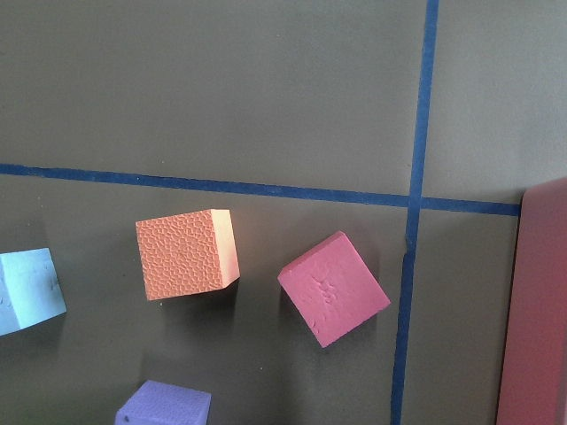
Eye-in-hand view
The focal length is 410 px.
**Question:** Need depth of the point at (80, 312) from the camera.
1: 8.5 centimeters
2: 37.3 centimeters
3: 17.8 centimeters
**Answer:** 2

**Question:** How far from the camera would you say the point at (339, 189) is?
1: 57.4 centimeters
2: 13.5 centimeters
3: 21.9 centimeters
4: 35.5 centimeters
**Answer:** 4

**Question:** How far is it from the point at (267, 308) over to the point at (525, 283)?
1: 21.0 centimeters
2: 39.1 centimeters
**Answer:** 1

